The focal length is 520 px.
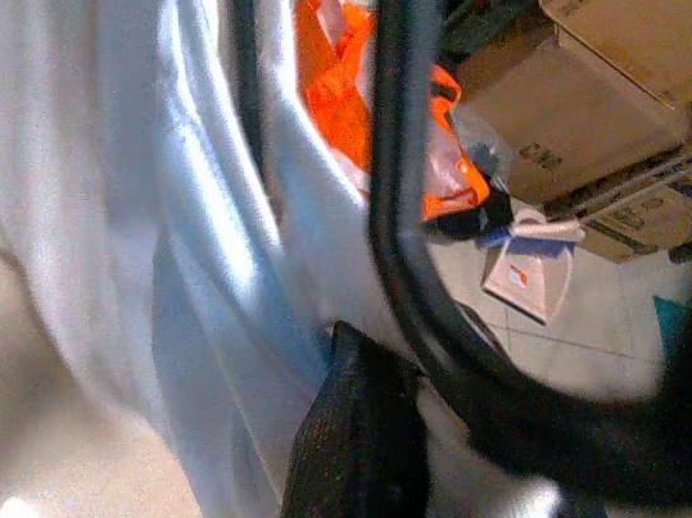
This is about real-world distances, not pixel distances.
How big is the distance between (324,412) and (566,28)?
3.233ft

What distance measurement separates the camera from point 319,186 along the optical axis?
0.087m

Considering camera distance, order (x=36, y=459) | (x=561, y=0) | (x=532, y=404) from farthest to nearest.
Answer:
(x=561, y=0), (x=36, y=459), (x=532, y=404)

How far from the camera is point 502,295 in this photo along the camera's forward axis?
3.909 ft

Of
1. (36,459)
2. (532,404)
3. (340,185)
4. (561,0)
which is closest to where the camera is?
(532,404)

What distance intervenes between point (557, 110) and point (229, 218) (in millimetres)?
1040

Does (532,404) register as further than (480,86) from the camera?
No

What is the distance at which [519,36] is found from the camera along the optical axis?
2.987ft

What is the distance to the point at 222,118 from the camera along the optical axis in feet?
0.315

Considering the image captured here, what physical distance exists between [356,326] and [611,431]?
42mm

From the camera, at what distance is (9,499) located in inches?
24.37

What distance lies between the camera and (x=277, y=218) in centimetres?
9.5

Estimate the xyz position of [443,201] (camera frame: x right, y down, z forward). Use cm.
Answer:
(14.6, -8.5, 77.2)

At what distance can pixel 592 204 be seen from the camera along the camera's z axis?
3.984 feet

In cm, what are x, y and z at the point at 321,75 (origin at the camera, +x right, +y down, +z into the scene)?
(-3.2, -24.3, 69.0)

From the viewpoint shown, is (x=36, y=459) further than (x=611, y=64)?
No

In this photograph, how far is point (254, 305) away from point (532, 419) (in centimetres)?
5.7

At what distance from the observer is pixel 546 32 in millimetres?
872

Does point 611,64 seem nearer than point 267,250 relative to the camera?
No

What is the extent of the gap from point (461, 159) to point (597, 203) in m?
0.633

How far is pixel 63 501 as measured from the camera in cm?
64.3

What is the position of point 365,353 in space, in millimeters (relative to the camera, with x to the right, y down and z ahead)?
(3, 14, 74)

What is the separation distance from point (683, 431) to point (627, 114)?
112.1 centimetres
